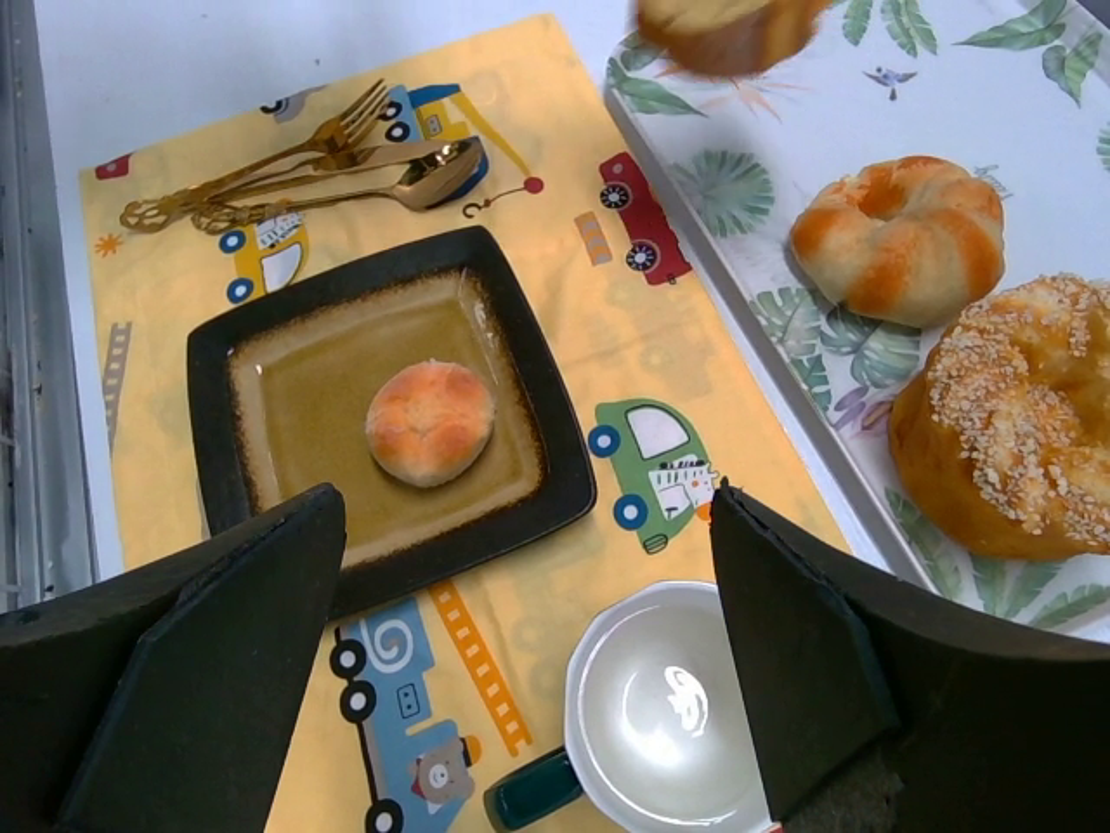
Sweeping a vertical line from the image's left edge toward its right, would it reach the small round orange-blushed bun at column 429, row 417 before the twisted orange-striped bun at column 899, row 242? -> Yes
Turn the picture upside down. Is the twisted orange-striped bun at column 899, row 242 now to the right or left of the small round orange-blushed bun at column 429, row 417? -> Left
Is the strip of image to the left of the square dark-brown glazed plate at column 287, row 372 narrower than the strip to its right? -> Yes
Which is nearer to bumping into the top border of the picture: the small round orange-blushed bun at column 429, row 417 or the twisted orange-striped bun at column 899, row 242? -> The twisted orange-striped bun
